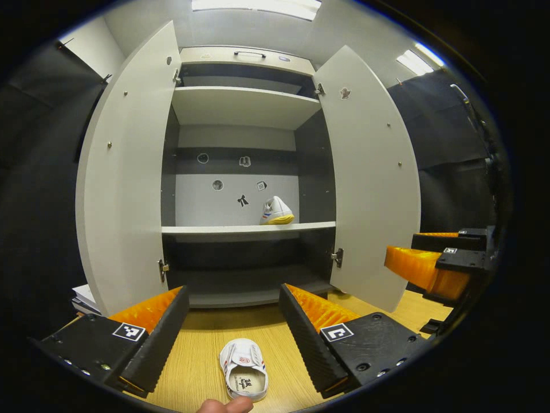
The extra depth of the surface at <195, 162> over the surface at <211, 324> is 231 millimeters.
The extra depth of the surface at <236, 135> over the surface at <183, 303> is 546 millimeters.
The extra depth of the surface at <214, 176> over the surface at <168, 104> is 300 millimeters.
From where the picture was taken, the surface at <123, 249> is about 171 millimeters away.
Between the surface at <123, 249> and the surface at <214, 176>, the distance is 509 millimeters.
